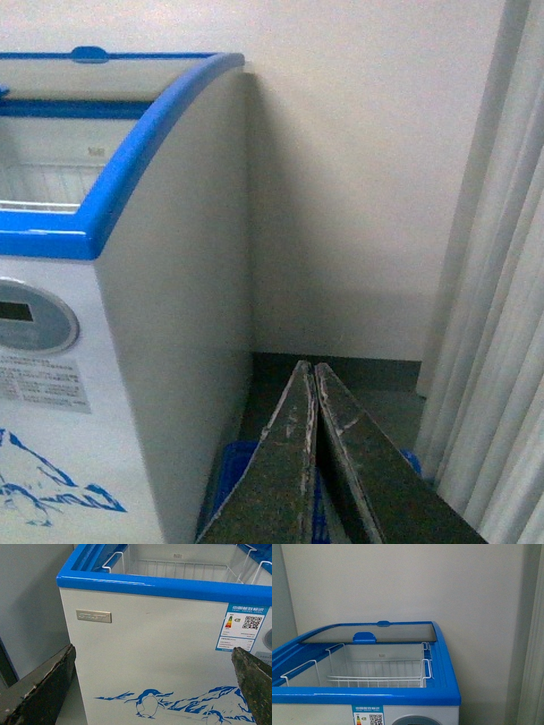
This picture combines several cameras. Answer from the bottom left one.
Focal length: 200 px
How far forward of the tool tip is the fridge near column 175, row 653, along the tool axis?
Around 226 millimeters
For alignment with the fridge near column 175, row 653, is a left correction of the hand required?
No
